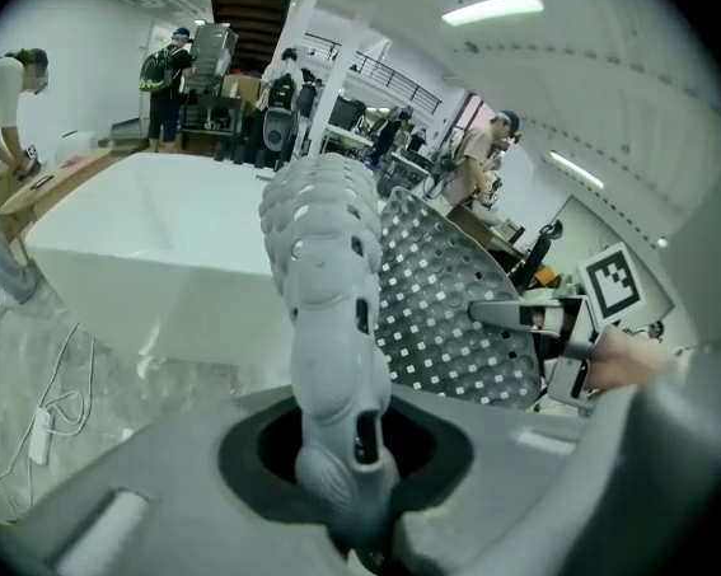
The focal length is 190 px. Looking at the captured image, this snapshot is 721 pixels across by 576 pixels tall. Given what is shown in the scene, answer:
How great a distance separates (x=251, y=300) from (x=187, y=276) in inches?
6.21

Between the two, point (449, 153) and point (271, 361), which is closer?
point (271, 361)

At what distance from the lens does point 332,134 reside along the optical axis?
7.812 ft

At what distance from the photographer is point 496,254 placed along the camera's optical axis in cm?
181.4

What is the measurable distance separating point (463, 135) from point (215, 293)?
184.4cm

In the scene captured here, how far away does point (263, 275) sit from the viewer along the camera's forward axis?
1.257ft

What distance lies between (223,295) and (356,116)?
3513 millimetres

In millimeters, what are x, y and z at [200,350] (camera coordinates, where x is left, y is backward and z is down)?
(574, -541, 229)

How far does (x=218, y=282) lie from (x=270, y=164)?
256.1 centimetres

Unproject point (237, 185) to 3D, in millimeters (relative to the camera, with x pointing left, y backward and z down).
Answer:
(488, -625, -419)

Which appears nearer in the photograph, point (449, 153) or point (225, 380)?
point (225, 380)

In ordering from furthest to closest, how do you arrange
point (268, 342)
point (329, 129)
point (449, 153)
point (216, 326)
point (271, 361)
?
point (329, 129) → point (449, 153) → point (271, 361) → point (268, 342) → point (216, 326)

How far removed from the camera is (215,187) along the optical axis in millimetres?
561

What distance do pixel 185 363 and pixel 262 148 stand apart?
2.467 metres

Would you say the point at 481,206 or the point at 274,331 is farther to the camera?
the point at 481,206

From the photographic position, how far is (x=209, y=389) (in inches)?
22.27

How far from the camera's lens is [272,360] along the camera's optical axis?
70.3 cm

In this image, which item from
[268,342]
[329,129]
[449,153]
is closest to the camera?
[268,342]

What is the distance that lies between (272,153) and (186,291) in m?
2.519

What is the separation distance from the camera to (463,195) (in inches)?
53.63

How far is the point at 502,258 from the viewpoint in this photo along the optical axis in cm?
175.8

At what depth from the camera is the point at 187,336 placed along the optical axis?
0.466m

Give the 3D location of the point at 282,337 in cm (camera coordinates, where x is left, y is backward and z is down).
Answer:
(25.3, -58.8, 16.5)
